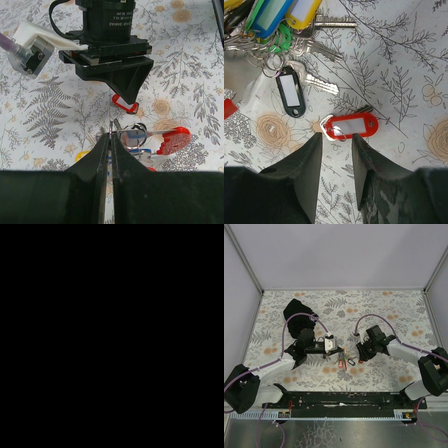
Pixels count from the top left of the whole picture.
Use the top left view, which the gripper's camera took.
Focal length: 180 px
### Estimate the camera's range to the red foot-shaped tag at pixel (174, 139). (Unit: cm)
17.5 cm

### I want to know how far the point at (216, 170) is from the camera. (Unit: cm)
24.5 cm

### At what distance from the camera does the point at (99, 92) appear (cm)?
34.2 cm

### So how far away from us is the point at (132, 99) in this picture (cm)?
27.6 cm

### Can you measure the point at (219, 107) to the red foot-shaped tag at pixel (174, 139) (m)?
0.157 m

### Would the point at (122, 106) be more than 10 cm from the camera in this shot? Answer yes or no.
Yes

